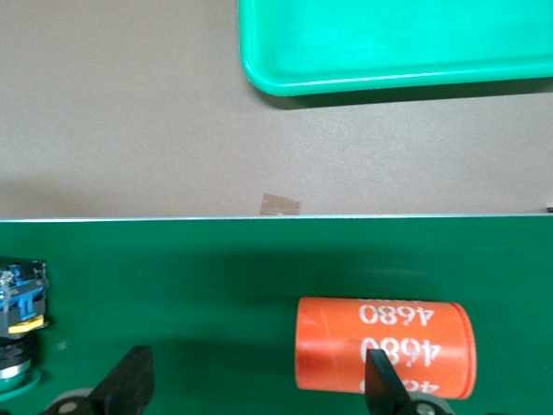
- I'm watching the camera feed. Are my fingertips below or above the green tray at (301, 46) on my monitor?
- Below.
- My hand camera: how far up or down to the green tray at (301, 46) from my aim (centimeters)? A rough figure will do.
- Up: 18cm.
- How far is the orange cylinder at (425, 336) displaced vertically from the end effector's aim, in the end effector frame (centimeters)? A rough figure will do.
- Up: 1cm.
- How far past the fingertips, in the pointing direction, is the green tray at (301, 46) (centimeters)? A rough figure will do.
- 12cm.
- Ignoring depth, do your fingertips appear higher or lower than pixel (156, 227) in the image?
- Lower.
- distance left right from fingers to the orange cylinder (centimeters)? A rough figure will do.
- Right: 7cm.
